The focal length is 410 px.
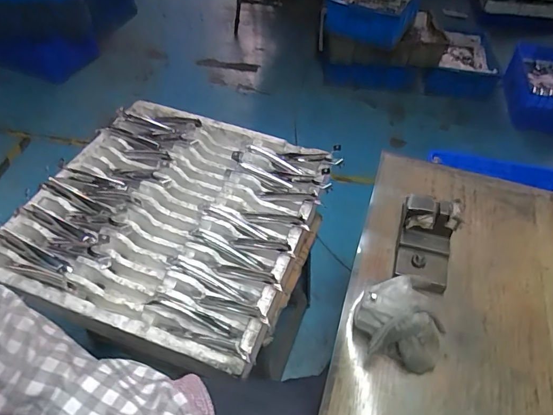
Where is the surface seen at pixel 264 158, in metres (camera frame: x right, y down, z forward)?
(-0.029, -0.120, 0.988)

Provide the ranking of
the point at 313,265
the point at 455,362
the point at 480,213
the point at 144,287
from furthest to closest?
the point at 313,265 > the point at 144,287 > the point at 480,213 > the point at 455,362

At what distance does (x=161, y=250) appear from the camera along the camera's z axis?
0.853 metres

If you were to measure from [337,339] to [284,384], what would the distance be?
0.823 ft

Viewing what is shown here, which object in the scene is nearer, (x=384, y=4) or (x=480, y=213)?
(x=480, y=213)

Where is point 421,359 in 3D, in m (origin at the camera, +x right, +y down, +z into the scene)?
(0.151, 0.157, 0.423)

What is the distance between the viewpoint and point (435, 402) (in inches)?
16.61

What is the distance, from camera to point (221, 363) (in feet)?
2.205

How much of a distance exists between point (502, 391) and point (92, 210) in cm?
80.1

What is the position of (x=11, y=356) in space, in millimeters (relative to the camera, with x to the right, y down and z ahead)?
(-203, 114, 332)

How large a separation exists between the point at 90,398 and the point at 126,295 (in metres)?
0.492

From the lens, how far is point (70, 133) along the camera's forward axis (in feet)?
6.346

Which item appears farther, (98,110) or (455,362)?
(98,110)

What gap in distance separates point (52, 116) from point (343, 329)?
2048 mm

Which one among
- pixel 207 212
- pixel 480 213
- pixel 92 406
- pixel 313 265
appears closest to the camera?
pixel 92 406

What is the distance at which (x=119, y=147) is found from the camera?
3.302 feet

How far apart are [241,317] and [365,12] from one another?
1598mm

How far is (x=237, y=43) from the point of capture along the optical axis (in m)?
2.668

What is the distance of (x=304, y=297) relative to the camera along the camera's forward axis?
4.617 ft

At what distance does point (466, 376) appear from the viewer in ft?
1.433

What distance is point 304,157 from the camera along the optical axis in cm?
99.8

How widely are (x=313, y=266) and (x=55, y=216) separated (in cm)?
86.0

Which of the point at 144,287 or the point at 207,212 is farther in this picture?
the point at 207,212
